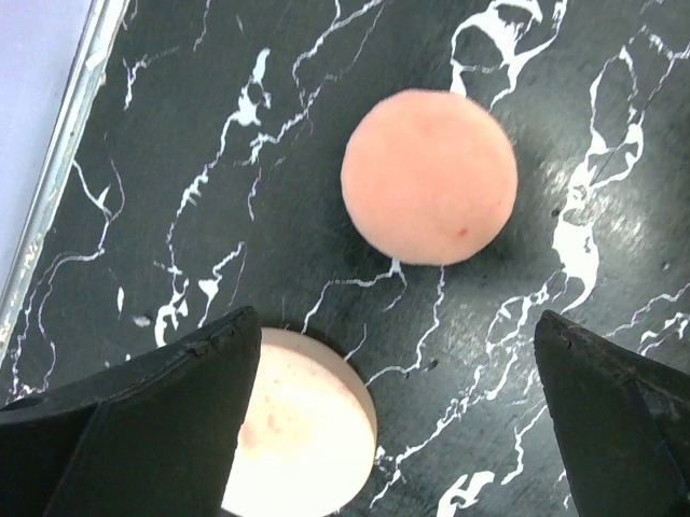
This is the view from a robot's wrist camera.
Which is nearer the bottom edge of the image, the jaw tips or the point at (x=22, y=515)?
the point at (x=22, y=515)

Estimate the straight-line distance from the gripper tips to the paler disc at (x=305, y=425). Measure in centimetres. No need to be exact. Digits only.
7

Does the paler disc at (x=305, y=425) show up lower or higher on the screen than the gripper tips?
lower

